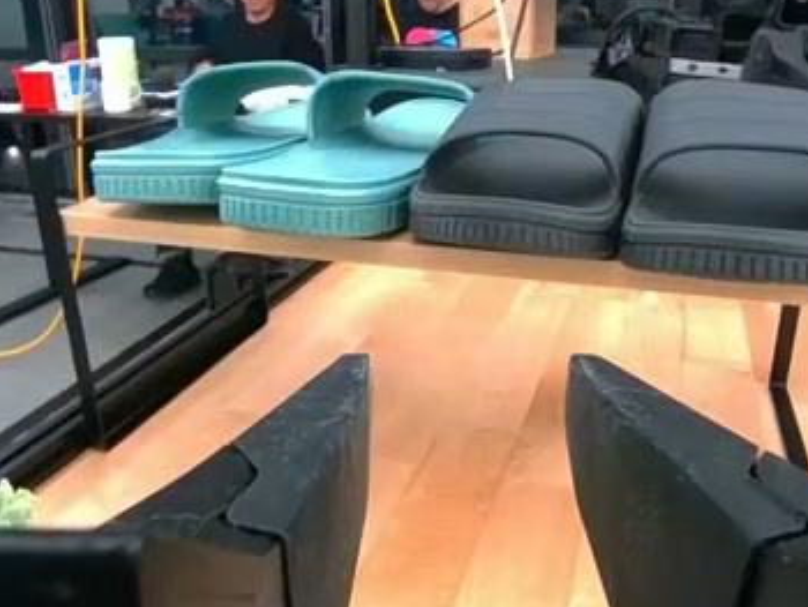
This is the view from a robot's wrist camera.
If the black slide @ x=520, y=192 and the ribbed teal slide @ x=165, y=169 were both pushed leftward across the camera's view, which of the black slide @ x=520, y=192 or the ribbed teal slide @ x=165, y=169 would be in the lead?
the ribbed teal slide
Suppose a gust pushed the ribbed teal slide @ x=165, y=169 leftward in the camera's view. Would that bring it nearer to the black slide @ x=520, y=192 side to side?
no
